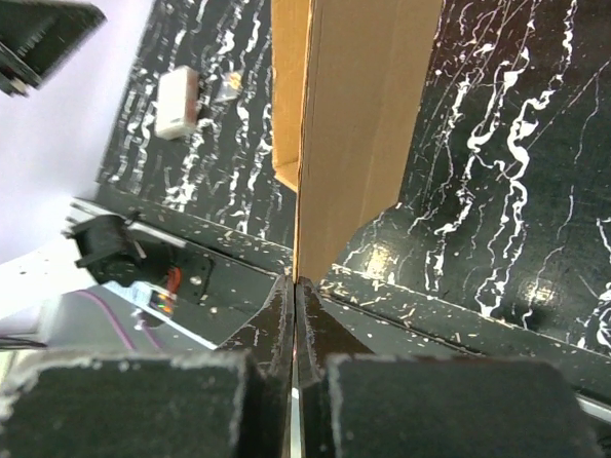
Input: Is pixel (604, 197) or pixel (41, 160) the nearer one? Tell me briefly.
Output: Pixel (604, 197), by the look of it.
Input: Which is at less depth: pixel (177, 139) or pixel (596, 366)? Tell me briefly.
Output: Going with pixel (596, 366).
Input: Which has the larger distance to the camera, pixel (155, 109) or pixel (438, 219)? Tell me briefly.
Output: Pixel (155, 109), by depth.
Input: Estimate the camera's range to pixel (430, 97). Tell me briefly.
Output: The camera is 480 millimetres from pixel (430, 97).
